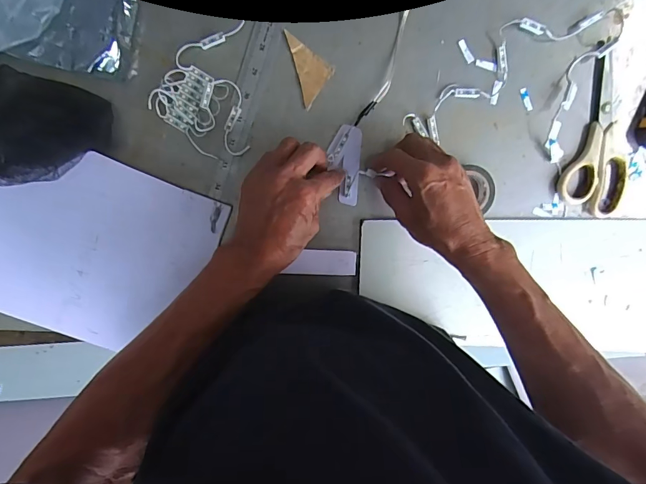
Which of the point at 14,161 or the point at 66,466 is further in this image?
the point at 14,161

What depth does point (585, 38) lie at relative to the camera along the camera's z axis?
1.499 ft

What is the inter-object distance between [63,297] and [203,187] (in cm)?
19.0

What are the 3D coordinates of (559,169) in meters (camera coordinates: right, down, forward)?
(0.269, -0.083, 0.476)

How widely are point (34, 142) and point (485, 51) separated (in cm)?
46.9

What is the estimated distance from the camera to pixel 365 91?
17.52 inches

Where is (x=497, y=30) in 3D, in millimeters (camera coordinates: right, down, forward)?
(185, -225, 442)

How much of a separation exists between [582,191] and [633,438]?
0.903ft

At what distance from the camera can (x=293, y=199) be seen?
1.178 feet

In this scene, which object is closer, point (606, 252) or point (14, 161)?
point (14, 161)

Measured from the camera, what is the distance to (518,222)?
48.9 cm

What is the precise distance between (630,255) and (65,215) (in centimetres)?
63.6

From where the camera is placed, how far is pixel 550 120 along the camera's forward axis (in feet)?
1.519

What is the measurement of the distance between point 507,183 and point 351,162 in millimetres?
184

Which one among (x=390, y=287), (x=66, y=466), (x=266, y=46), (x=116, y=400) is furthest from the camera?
(x=390, y=287)

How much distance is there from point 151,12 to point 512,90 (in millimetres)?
391

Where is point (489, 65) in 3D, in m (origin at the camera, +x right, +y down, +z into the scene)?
(0.181, -0.192, 0.451)

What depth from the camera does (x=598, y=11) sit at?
0.447m

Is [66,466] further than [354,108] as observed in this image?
No

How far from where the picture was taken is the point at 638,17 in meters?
0.457

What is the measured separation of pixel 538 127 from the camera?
46.7cm

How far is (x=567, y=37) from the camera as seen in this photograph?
0.452 metres

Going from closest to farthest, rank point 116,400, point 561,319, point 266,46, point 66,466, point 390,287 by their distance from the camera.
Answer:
1. point 66,466
2. point 116,400
3. point 561,319
4. point 266,46
5. point 390,287
